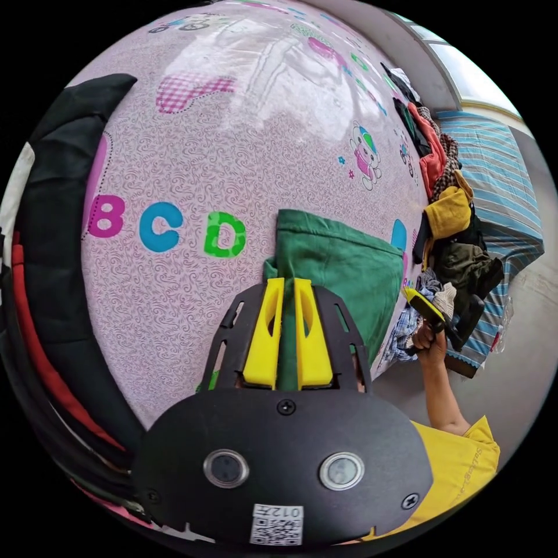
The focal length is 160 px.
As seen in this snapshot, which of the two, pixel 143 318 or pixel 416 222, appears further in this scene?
pixel 416 222

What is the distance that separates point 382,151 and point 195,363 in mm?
505

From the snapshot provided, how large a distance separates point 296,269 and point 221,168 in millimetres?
128

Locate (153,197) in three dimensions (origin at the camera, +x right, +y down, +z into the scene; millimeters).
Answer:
(-108, -73, 101)

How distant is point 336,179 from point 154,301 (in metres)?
0.26

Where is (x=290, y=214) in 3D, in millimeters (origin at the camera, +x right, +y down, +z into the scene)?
(9, -73, 161)

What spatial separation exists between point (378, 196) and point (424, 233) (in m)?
0.40

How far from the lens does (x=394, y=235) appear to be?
0.33m

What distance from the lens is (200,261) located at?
5.16 inches

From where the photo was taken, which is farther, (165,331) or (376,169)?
(376,169)

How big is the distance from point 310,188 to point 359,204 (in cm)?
11.1

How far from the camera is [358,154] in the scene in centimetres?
21.2

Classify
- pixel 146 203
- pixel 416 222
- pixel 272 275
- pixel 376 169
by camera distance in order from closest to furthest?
pixel 146 203
pixel 272 275
pixel 376 169
pixel 416 222

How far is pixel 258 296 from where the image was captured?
0.338 ft

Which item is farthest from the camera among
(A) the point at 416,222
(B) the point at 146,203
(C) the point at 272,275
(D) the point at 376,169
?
(A) the point at 416,222

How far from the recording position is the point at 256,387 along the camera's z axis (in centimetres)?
6.1

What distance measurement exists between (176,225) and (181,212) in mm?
12

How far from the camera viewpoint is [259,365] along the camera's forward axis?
6.6 cm

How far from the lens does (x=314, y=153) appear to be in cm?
16.8

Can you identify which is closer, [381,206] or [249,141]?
[249,141]

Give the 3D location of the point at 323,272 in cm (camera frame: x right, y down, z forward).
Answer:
(5.5, -1.6, 20.8)

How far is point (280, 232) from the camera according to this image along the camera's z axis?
0.16 meters

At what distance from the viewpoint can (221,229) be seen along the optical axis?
13.4cm
